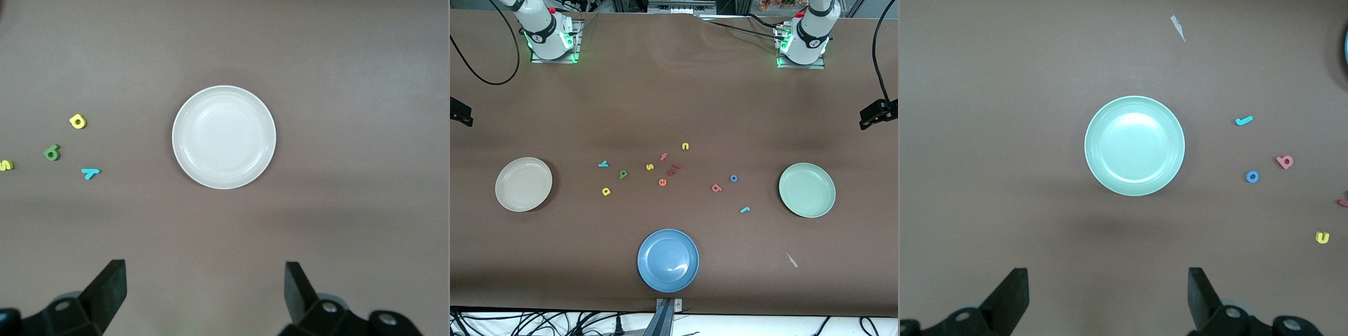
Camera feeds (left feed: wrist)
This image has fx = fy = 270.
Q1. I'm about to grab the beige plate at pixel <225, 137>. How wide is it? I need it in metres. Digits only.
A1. 0.20

